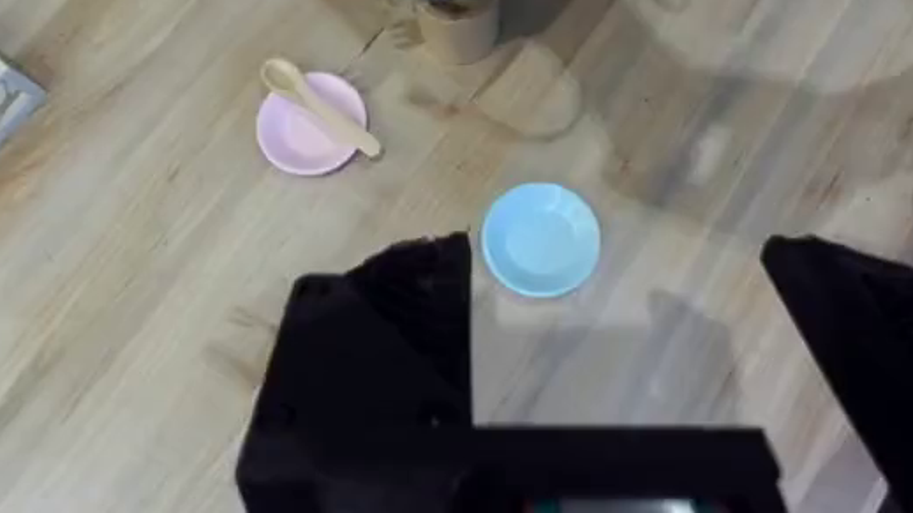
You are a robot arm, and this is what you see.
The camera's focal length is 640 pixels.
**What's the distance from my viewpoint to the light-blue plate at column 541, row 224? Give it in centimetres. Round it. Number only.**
44

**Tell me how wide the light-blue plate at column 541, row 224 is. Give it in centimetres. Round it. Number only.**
8

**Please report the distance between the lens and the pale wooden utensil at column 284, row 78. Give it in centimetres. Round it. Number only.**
47

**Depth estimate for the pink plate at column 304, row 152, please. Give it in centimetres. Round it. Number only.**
46

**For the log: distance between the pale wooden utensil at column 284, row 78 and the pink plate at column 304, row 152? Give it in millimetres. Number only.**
57

